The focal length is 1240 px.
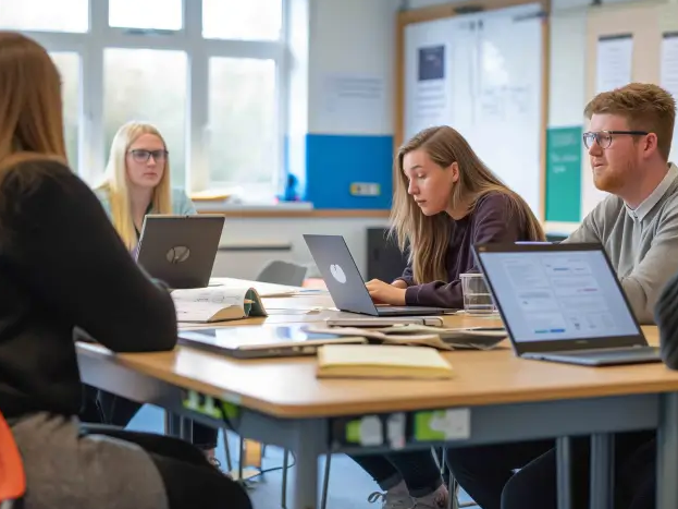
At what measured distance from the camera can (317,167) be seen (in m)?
6.48

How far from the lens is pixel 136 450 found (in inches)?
76.4

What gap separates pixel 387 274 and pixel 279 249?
1.88ft

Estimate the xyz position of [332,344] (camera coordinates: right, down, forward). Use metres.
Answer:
(-0.01, 0.16, 2.17)

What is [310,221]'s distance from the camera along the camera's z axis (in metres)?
6.45

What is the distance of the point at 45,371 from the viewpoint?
1962 millimetres

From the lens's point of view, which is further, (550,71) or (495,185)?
(550,71)

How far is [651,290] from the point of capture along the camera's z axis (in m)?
2.66

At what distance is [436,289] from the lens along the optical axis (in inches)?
122

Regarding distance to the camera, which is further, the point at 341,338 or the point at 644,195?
the point at 644,195

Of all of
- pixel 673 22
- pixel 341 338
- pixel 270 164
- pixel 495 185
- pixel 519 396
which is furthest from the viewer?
pixel 270 164

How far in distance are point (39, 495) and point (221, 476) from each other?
0.29 meters

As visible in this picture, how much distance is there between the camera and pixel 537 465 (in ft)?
8.35

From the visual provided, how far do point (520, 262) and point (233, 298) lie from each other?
0.80 metres

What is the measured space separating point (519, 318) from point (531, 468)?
1.62 feet

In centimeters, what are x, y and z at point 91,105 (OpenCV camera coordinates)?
(-125, -75, 625)

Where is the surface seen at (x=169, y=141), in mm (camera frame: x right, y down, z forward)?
(-885, -590, 6443)

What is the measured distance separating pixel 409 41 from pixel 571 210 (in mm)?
1430

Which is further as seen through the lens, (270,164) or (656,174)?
(270,164)

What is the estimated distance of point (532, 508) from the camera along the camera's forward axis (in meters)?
2.54

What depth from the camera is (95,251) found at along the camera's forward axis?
192cm

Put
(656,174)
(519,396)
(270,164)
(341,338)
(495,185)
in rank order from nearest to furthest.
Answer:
(519,396), (341,338), (656,174), (495,185), (270,164)

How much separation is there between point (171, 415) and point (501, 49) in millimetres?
3281
